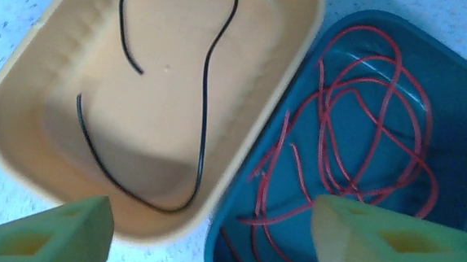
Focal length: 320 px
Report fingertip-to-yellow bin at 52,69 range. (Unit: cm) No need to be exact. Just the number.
20
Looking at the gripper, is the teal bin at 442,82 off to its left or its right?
right
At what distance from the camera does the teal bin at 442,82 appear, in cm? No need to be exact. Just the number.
27
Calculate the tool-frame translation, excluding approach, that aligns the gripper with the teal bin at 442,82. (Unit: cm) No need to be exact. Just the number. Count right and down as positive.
(20, 4)
